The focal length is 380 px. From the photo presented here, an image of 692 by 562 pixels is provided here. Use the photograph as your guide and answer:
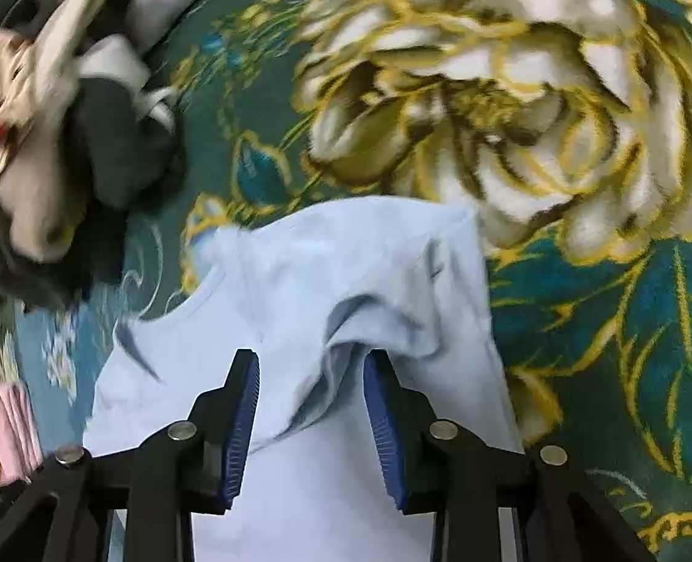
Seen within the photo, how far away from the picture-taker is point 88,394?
351mm

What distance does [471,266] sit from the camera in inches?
5.69

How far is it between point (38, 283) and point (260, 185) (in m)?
0.306

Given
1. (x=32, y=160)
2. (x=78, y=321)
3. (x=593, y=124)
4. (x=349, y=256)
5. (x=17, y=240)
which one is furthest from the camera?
(x=78, y=321)

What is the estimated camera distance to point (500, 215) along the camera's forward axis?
141 mm

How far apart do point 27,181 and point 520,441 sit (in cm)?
35.3

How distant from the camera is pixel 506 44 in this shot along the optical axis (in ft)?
0.445

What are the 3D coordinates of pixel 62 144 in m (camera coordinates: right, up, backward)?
(-0.210, 0.101, -0.209)

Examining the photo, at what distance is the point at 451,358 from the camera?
14.5 cm

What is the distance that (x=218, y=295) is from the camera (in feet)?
0.718

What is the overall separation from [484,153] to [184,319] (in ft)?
0.675

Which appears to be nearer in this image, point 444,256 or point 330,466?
point 444,256

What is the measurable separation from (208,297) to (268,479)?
0.383ft

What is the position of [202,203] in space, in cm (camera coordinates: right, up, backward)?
(-9.5, 5.2, -23.5)

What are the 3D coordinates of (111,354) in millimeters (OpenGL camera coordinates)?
(-202, -67, -279)

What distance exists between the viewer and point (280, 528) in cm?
18.4

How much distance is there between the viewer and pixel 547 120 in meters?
0.129

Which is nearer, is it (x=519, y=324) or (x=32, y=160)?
(x=519, y=324)

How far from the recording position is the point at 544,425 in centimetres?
12.7

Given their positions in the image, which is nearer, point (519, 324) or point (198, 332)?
point (519, 324)

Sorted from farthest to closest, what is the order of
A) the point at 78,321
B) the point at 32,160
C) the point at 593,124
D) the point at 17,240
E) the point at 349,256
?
the point at 78,321 > the point at 17,240 > the point at 32,160 > the point at 349,256 > the point at 593,124

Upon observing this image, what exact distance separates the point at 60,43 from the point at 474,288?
1.053 ft

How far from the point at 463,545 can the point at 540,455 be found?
3.4 cm
